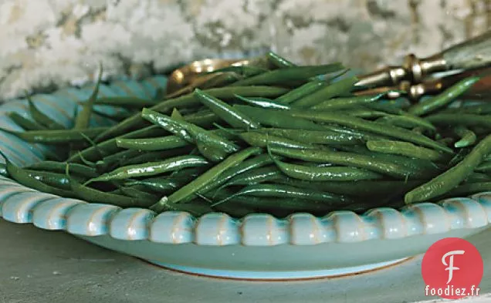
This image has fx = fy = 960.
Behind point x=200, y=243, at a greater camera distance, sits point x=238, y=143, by 0.072 m.
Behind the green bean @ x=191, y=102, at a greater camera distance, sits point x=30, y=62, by 0.154 m.
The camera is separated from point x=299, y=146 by 0.512 m.
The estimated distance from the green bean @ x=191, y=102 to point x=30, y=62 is 0.204 m.
